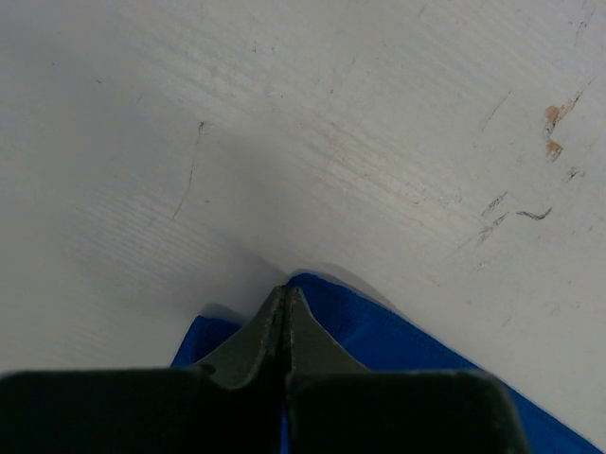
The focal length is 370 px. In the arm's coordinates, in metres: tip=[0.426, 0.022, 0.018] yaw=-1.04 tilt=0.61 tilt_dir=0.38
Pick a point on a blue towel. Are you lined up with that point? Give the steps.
Blue towel: at (377, 338)
Going straight down, the gripper lands at: (287, 285)
Error right in the image ≈ 0.039 m
Error up in the image ≈ -0.026 m
Image right, in the arm's axes = (cos(yaw), sin(yaw)) = (cos(-1.04), sin(-1.04)) = (0.506, -0.862)
Image up, in the arm's axes = (-sin(yaw), cos(yaw)) = (0.862, 0.506)
Move = error right × image right + error up × image up = 0.039 × (0.506, -0.862) + (-0.026) × (0.862, 0.506) = (-0.003, -0.047) m
Goal = tip + move = (0.426, 0.022) + (-0.003, -0.047) = (0.423, -0.025) m
Length of the move = √((-0.003)² + (-0.047)²) = 0.047 m
Lined up (within 0.02 m)? 0.047 ≥ 0.02, so no
